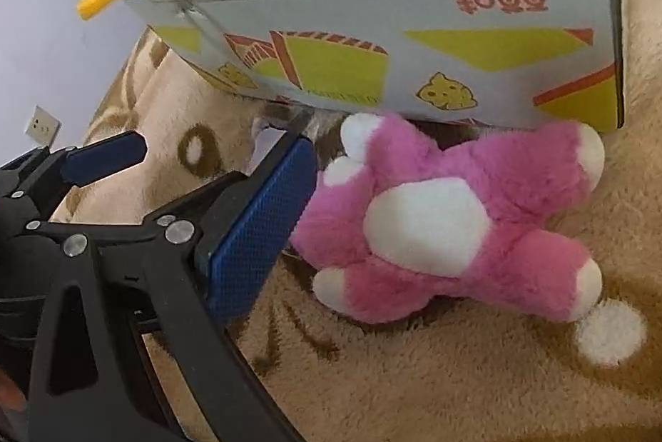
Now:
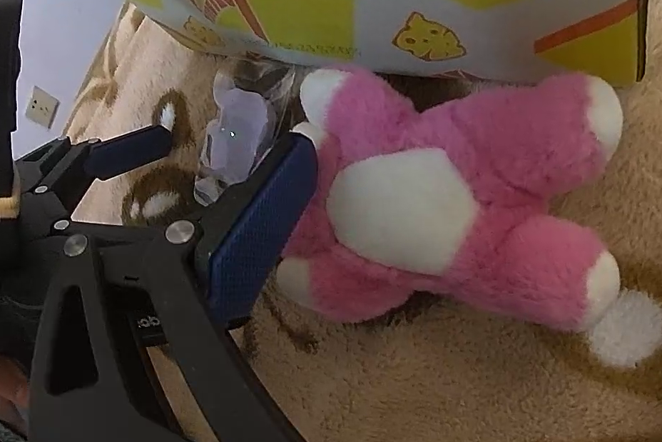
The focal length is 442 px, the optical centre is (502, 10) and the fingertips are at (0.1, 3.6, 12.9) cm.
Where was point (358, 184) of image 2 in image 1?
[392, 205]
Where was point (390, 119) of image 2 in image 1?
[419, 154]
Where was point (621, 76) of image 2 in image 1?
[604, 124]
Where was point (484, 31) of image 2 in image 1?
[493, 88]
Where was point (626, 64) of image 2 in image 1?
[608, 116]
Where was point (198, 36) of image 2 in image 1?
[230, 79]
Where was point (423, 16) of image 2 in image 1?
[444, 75]
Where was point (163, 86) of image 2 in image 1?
[188, 121]
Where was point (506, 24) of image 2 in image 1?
[512, 84]
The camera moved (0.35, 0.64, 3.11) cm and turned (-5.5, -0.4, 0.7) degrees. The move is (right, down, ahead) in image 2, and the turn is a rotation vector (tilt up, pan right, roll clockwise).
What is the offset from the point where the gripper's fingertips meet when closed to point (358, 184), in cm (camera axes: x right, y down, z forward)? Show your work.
Same point in image 1: (392, 205)
Lens distortion: large, but it mostly cancels out here
With the camera's turn undone = (392, 205) rotated by (5.5, 0.4, -0.7) degrees = (401, 157)
Shift in x = 401 − 358 = 43 px
Pixels from centre = 401 − 502 = -101 px
Depth = (focal length × move right − pixels from centre × move ahead) / shift = (442 × 0.35 − (-101) × 3.11) / 43 = (154.7 − (-314.11)) / 43 = 468.81 / 43 = 10.9 cm
Right of the camera ≈ -3.9 cm
Down from the camera ≈ 4.7 cm
From the fingertips = (right, down, depth) − fingertips = (-3.9, 4.7, 10.9) − (0.1, 3.6, 12.9) = (-4.0, 1.1, -2.0) cm
Between the fingers? maybe
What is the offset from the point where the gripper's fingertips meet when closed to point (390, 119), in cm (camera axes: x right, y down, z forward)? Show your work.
Same point in image 1: (419, 154)
Lens distortion: small
With the camera's turn undone = (419, 154) rotated by (5.5, 0.4, -0.7) degrees = (426, 109)
Shift in x = 426 − 390 = 36 px
Pixels from centre = 426 − 502 = -76 px
Depth = (focal length × move right − pixels from centre × move ahead) / shift = (442 × 0.35 − (-76) × 3.11) / 36 = (154.7 − (-236.36)) / 36 = 391.06 / 36 = 10.9 cm
Right of the camera ≈ -2.9 cm
Down from the camera ≈ 2.8 cm
From the fingertips = (right, down, depth) − fingertips = (-2.9, 2.8, 10.9) − (0.1, 3.6, 12.9) = (-3.0, -0.8, -2.0) cm
Between the fingers? maybe
